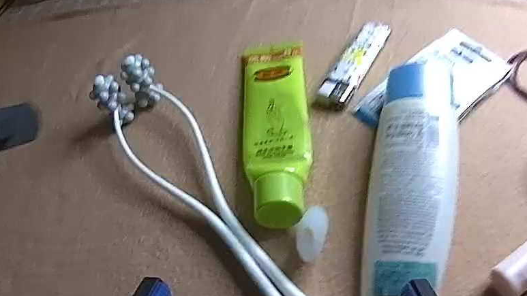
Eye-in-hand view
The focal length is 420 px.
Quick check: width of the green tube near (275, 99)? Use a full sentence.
The green tube near (275, 99) measures 4.3 cm across.
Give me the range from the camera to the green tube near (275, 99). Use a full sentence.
The green tube near (275, 99) sits 27.7 cm from the camera.
